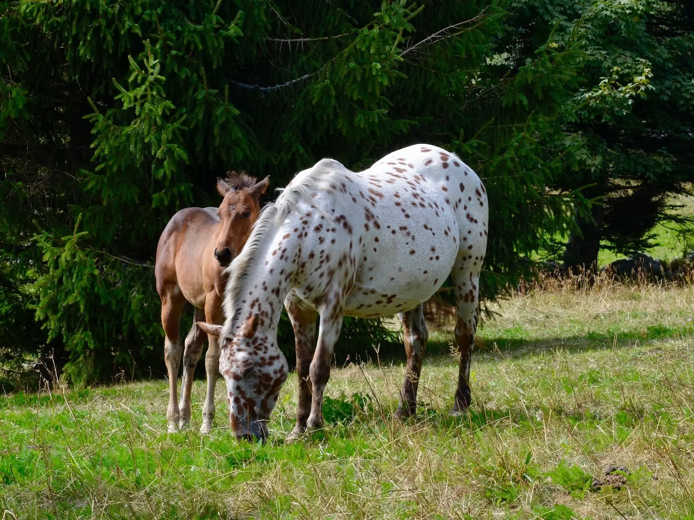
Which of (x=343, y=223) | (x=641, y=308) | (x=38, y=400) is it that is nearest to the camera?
(x=343, y=223)

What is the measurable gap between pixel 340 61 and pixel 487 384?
5.69 metres

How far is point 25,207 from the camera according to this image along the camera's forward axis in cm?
1902

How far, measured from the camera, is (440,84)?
18937 millimetres

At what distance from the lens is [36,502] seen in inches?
285

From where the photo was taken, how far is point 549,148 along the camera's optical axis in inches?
878

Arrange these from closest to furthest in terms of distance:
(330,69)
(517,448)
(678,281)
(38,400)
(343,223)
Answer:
(517,448) → (343,223) → (38,400) → (330,69) → (678,281)

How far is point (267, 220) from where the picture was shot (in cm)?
957

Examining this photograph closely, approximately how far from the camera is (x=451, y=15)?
2075cm

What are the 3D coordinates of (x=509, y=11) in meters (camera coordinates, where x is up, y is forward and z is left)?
(5.01, 29.95, -3.27)

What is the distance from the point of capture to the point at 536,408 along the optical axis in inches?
429

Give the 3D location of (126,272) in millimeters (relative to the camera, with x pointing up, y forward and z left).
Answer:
(-145, 17844, 2642)

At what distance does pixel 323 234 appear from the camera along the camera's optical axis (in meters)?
9.72

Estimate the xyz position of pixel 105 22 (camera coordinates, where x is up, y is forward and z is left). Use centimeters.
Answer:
(268, 1677, 272)

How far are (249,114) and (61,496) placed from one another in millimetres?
11855

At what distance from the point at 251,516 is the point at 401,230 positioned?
13.8 ft

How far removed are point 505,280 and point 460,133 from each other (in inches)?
91.2

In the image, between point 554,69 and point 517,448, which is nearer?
point 517,448

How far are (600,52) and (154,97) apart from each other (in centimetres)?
1391

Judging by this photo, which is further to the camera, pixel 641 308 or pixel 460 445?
pixel 641 308

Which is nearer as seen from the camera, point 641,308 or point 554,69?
point 554,69

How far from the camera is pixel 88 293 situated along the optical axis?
17.8m

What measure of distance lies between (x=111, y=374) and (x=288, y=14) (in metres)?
5.33
